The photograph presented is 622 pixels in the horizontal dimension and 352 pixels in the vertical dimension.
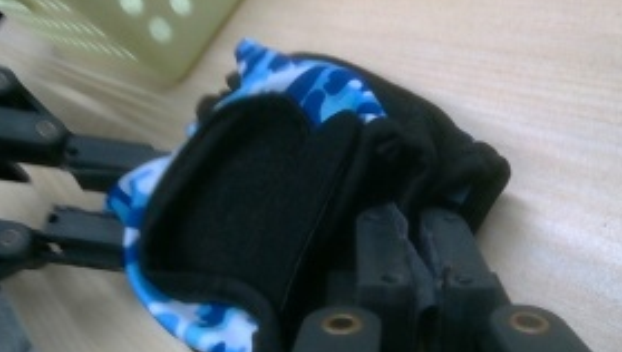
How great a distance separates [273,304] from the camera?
0.09m

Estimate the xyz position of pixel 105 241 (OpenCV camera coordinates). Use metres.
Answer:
(-0.060, 0.020, 0.149)

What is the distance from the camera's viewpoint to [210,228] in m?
0.10

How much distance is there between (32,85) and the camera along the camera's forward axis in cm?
34.8

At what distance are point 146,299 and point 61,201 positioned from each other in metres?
0.17

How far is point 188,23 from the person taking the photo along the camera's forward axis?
227mm

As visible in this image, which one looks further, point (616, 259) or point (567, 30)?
point (567, 30)

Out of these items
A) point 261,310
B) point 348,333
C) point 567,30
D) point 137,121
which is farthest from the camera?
point 137,121

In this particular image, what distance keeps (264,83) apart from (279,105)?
0.051 feet

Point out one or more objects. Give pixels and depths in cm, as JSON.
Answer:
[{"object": "glove", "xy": [257, 190], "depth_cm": 10.1}]

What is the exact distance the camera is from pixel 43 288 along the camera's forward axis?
21.3 centimetres

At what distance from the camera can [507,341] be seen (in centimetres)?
5.9

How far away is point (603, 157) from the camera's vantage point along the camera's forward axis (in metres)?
0.11

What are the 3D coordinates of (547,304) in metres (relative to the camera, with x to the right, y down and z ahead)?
(0.050, 0.027, 0.097)

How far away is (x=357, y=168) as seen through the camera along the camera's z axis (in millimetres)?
92

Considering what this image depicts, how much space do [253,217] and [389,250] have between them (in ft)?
0.10

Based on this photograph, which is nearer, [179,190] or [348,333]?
[348,333]

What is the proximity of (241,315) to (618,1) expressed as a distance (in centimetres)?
12.5
